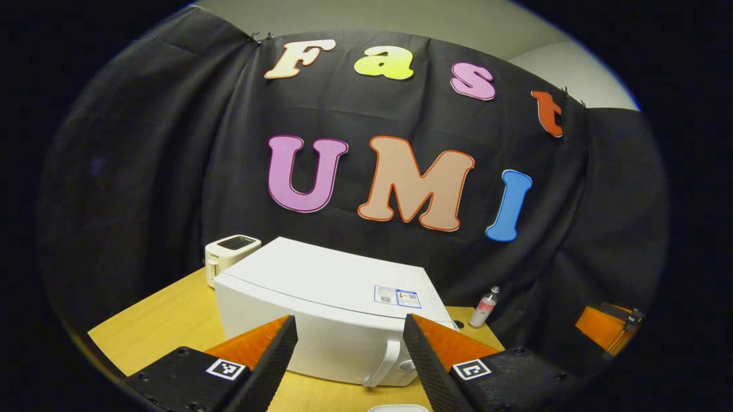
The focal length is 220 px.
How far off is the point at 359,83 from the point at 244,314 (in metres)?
0.848

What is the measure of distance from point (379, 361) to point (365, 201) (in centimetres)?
52.9

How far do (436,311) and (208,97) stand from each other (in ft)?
3.648

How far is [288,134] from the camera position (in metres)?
0.723

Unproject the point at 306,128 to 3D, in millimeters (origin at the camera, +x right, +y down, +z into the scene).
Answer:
(-210, -324, 712)

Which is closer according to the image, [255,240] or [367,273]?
[367,273]

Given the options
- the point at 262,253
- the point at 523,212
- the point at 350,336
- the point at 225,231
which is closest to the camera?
the point at 350,336

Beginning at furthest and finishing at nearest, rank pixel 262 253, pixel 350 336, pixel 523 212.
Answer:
pixel 523 212
pixel 262 253
pixel 350 336

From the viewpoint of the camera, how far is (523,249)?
25.03 inches

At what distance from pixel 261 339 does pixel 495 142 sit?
85.7 centimetres

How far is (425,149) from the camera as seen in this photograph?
66.5 cm

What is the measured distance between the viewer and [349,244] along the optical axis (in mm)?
713

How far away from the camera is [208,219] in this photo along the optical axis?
0.737m

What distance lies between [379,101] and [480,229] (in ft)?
2.006

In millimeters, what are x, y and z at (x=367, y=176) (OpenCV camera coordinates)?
(5, -110, 686)

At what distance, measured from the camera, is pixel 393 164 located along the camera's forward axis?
0.670 metres

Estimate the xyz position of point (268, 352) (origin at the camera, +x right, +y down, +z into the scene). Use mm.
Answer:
(-51, 88, 79)

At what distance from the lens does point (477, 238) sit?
66.7 cm

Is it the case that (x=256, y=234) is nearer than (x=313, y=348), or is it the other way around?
(x=313, y=348)

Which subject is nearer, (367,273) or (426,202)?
(367,273)

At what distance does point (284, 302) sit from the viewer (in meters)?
0.254

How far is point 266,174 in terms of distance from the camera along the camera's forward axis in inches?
29.56

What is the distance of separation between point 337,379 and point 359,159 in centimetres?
68.3
